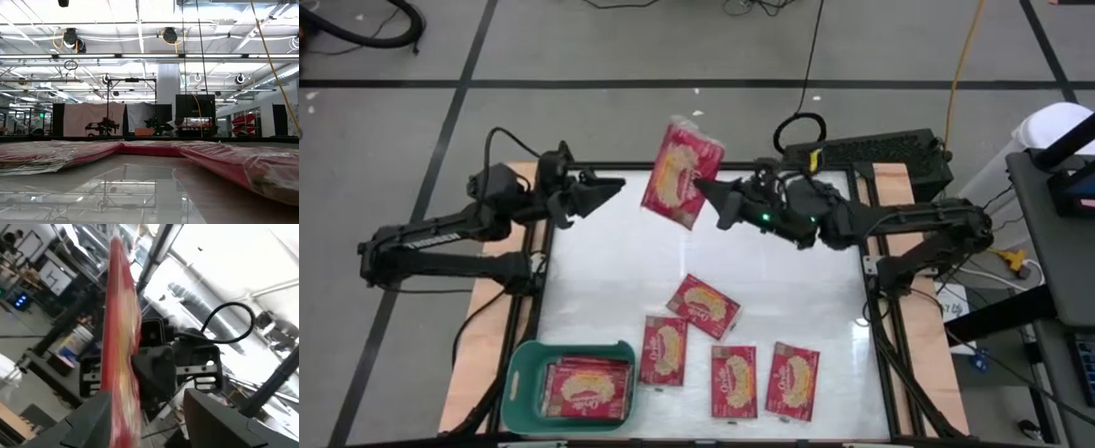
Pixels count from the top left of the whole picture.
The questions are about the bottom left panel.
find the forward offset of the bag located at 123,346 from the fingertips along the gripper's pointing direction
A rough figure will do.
About 9 cm.

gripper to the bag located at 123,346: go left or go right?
Looks like left.

